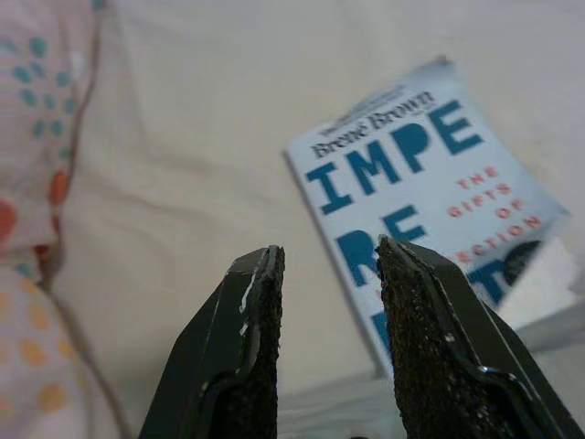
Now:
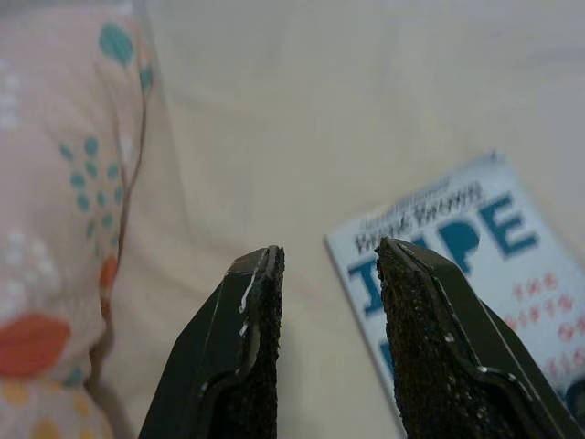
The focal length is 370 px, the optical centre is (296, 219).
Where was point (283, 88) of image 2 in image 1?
[245, 14]
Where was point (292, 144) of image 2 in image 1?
[253, 66]
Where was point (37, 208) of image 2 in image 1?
out of view
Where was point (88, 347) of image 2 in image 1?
[35, 245]
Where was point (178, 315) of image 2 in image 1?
[134, 225]
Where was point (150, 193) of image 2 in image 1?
[104, 113]
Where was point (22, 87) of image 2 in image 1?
out of view
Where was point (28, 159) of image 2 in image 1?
out of view
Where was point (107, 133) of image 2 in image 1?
[56, 41]
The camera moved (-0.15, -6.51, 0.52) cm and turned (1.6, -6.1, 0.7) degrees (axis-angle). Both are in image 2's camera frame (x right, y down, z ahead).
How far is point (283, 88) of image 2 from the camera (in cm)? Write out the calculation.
In image 1: (245, 14)
Lens distortion: small
With the camera's turn undone = (245, 14) rotated by (-1.6, 6.1, -0.7) degrees = (283, 29)
Parallax in y = 29 - 88 = -59 px
Pixels from centre = 29 - 219 = -190 px
Depth = (focal length · move down - pixels from centre · move ahead) / parallax = (370 · (-6.51) - (-190) · 0.52) / (-59) = (-2408.7 - (-98.8)) / (-59) = -2309.9 / (-59) = 39.2 cm
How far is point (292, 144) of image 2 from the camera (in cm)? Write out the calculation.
In image 1: (253, 66)
Lens distortion: small
With the camera's turn undone = (253, 66) rotated by (-1.6, 6.1, -0.7) degrees = (291, 79)
Parallax in y = 79 - 144 = -65 px
Pixels from centre = 79 - 219 = -140 px
Depth = (focal length · move down - pixels from centre · move ahead) / parallax = (370 · (-6.51) - (-140) · 0.52) / (-65) = (-2408.7 - (-72.8)) / (-65) = -2335.9 / (-65) = 35.9 cm
